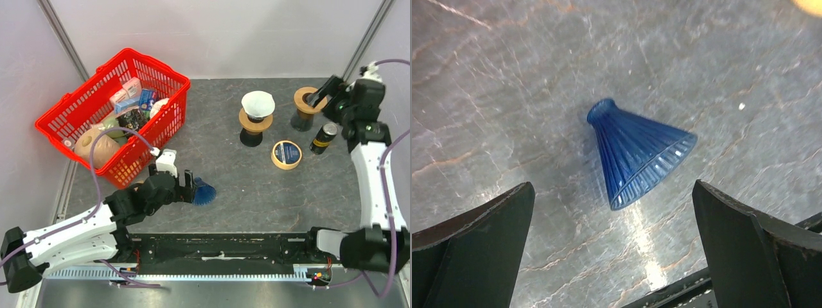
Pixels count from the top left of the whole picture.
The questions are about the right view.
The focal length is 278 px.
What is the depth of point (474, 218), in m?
0.09
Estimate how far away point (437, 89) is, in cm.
24.1
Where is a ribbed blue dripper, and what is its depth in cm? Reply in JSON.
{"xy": [637, 152], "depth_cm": 21.7}
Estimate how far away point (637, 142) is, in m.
0.22
